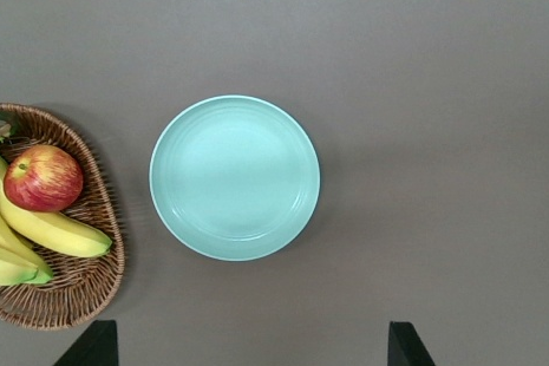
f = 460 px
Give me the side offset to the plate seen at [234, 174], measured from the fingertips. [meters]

0.049 m left to line up with the plate seen at [234, 174].

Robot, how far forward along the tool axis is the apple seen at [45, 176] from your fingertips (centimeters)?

31.3 cm ahead.

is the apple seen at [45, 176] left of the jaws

yep

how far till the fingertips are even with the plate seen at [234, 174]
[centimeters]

38.5 cm along the approach axis.

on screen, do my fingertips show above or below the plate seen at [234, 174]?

The fingertips appear below the plate seen at [234, 174] in the frame.

